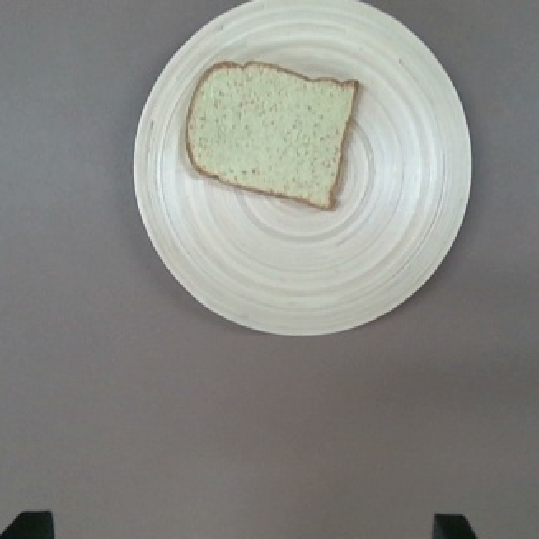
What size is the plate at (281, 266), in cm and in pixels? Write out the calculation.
Real span ≈ 30.3 cm
Edges: (182, 285), (423, 45)
Span in the image = √((423 − 182)² + (285 − 45)²) = 340 px
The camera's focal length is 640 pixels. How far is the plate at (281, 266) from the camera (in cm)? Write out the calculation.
Depth = focal length × real span / span in the image = 640 × 30.3 / 340 = 57.0 cm
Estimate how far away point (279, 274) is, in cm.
60.6
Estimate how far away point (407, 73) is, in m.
0.564
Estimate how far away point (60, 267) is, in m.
0.628
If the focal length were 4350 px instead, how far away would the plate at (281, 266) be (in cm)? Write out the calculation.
Depth = focal length × real span / span in the image = 4350 × 30.3 / 340 = 387.7 cm
